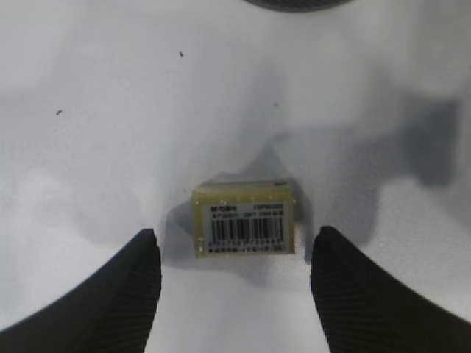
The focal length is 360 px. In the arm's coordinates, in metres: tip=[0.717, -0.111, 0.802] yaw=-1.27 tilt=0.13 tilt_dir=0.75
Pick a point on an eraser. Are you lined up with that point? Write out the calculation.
Eraser: at (244, 224)
Going straight down, the gripper lands at: (233, 238)
Error right in the image ≈ 0.004 m
Error up in the image ≈ 0.009 m
Image right, in the arm's axes = (cos(yaw), sin(yaw)) = (cos(-1.27), sin(-1.27)) = (0.296, -0.955)
Image up, in the arm's axes = (-sin(yaw), cos(yaw)) = (0.955, 0.296)
Move = error right * image right + error up * image up = 0.004 * (0.296, -0.955) + 0.009 * (0.955, 0.296) = (0.010, -0.001) m
New position = tip + move = (0.717, -0.111) + (0.010, -0.001) = (0.727, -0.112) m
Length of the move = sqrt(0.010^2 + (-0.001)^2) = 0.010 m
Lined up (within 0.02 m)? 0.010 < 0.02, so yes
